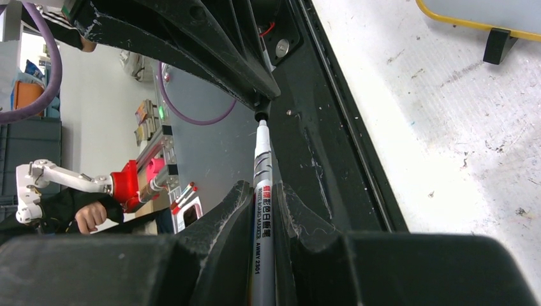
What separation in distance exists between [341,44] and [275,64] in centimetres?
12.5

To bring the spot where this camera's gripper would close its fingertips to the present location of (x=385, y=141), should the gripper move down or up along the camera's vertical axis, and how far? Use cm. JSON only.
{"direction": "up", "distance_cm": 3.1}

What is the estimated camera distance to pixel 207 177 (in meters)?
0.625

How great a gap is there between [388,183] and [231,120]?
1.108ft

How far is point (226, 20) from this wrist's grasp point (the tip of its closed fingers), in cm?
11.6

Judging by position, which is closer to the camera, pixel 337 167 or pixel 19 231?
pixel 337 167

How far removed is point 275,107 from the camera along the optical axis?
1.512 feet

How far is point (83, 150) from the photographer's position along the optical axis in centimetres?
204.5

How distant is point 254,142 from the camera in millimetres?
505

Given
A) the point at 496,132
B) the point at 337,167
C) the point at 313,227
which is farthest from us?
the point at 337,167

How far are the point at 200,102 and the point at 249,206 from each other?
0.591 metres

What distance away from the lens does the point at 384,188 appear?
32.0 cm

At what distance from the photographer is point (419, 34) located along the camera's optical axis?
0.969 feet

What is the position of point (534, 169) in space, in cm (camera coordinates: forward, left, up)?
(22.5, -21.8, -1.4)

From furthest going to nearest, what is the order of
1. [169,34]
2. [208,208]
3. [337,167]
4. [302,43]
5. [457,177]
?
1. [208,208]
2. [302,43]
3. [337,167]
4. [457,177]
5. [169,34]

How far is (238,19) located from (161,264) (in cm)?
20.2

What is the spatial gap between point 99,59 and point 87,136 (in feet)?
2.607

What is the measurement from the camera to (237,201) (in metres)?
0.106

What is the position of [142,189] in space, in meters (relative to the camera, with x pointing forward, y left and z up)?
(0.884, 0.403, -0.117)

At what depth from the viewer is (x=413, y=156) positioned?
0.974ft

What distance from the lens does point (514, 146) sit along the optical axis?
9.22 inches

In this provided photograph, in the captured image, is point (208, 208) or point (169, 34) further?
point (208, 208)

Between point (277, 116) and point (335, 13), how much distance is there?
171mm

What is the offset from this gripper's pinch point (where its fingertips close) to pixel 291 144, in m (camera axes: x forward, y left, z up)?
(0.283, -0.039, 0.031)

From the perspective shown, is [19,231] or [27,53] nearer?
[19,231]

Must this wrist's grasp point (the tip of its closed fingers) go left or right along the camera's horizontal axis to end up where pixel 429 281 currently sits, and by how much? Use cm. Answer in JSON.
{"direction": "right", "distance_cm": 2.0}

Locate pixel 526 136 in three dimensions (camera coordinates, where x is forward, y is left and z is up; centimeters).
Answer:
(22.9, -21.6, 1.3)
